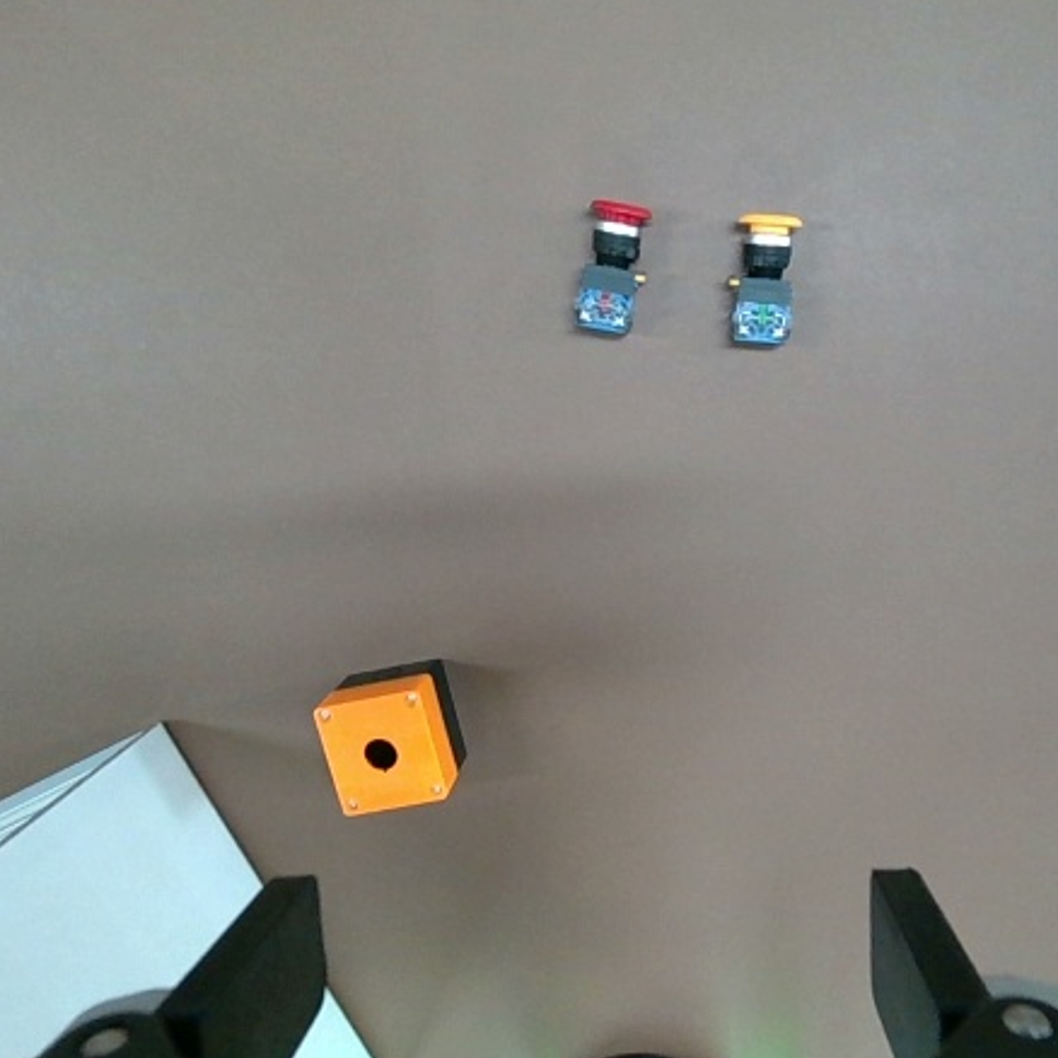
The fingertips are 47 centimetres off the work surface.
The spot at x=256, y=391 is 0 centimetres above the work surface.
